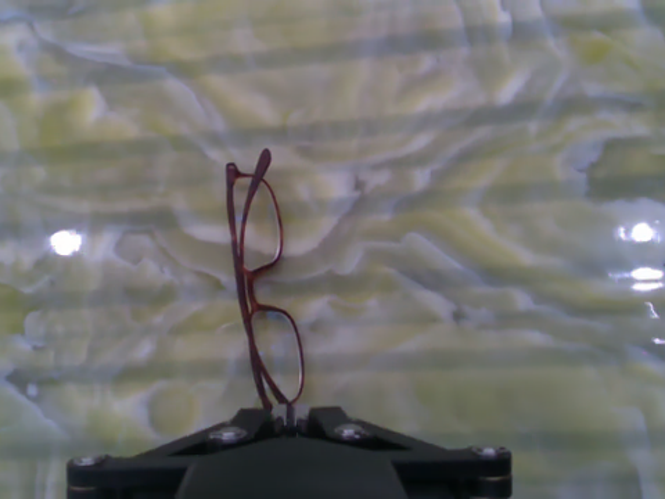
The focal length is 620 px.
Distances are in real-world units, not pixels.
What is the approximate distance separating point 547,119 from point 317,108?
0.112 meters

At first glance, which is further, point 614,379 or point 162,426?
point 162,426

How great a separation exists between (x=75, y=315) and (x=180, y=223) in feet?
0.249

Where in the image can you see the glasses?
(247, 287)

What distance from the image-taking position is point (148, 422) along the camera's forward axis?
0.324 metres

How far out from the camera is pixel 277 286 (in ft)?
1.045

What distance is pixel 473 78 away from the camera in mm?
310

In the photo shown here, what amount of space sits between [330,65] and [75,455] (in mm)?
244

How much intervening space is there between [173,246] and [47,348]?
8.9cm

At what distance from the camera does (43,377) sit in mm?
331

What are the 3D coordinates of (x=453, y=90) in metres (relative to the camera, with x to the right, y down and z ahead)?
(0.060, -0.078, 0.311)

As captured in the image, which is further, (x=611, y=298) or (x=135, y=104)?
(x=135, y=104)

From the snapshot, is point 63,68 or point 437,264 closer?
point 437,264

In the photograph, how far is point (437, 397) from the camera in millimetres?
309

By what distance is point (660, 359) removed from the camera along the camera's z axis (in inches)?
11.77

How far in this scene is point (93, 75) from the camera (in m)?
0.332

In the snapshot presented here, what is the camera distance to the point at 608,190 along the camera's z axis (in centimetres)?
30.3

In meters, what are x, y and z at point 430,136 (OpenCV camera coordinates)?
(0.048, -0.056, 0.312)
